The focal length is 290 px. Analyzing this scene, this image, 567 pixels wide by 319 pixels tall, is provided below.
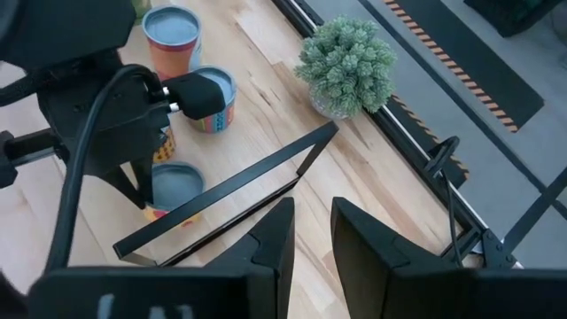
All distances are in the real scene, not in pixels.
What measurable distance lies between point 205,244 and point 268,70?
307 millimetres

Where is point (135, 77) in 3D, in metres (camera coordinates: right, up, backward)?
(-0.103, 0.055, -0.186)

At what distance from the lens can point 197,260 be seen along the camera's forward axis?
34.9 centimetres

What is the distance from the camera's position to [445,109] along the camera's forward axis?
71.24 inches

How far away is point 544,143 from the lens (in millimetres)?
1904

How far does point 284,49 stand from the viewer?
0.52m

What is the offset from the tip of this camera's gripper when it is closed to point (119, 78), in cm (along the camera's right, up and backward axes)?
(-11.6, 6.9, -6.4)

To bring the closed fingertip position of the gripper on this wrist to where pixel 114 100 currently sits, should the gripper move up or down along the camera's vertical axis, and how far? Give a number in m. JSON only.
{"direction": "up", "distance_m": 0.057}

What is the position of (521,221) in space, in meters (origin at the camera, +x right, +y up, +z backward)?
(1.336, -0.352, -1.607)

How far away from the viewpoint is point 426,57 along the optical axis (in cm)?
196.9

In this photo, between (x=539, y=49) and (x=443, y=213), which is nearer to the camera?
(x=443, y=213)

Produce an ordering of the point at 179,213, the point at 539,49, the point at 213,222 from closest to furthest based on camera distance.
the point at 179,213
the point at 213,222
the point at 539,49

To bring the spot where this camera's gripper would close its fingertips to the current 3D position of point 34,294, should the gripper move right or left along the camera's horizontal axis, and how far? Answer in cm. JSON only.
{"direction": "left", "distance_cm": 3.9}

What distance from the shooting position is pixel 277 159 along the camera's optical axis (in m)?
0.24

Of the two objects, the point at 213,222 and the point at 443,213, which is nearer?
the point at 213,222

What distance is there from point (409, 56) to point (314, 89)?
1.82 metres

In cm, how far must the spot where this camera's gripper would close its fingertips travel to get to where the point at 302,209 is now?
30.5

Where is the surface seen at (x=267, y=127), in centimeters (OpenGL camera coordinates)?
(-3.4, 5.2, -44.9)

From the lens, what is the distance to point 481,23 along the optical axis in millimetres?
2274

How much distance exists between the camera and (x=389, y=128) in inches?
18.93

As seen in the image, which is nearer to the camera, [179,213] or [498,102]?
[179,213]

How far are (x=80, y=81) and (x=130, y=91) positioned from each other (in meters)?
0.03

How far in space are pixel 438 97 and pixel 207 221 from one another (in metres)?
1.91

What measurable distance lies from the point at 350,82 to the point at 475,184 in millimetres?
1620

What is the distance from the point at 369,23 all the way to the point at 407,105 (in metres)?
1.50

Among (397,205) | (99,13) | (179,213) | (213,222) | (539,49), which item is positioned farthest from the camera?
(539,49)

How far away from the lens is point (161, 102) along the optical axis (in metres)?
0.22
